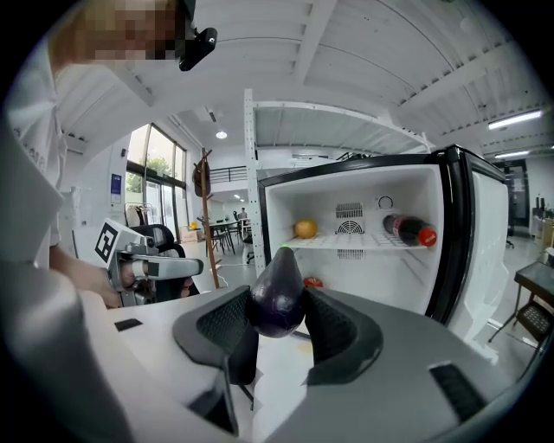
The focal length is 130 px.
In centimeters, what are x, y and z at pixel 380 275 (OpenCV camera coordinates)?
(35.8, 18.7, 36.8)

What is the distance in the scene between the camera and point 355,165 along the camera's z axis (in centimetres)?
21.4

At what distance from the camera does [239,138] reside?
5100 mm

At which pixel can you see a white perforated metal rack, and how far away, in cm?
(249, 157), 65.8 cm

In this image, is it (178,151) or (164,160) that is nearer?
(164,160)

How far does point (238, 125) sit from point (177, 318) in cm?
582.5

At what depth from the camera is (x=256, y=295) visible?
3.72 inches

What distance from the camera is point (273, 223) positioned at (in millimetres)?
338

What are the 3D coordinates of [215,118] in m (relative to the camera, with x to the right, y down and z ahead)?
(-2.167, -3.629, 3.662)

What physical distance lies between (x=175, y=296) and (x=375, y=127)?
150.9cm

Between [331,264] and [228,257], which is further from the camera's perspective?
[228,257]

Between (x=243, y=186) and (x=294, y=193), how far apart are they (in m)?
5.900

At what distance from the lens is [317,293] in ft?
0.298

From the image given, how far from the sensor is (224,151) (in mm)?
5565

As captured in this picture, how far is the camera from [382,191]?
1.125 ft

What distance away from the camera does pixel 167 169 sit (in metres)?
3.825

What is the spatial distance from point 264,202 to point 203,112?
16.859 ft

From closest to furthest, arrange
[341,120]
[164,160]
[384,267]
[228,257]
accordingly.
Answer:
1. [384,267]
2. [341,120]
3. [228,257]
4. [164,160]

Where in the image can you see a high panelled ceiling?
(363, 53)
